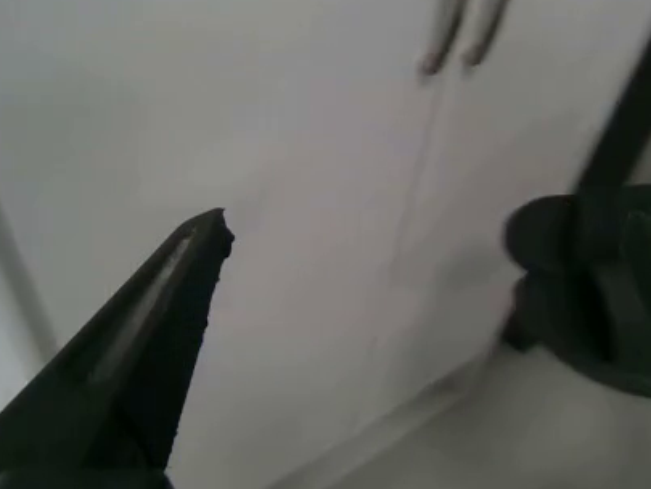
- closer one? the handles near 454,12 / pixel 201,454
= handles near 454,12
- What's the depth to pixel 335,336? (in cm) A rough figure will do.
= 34
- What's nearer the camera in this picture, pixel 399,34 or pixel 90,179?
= pixel 90,179
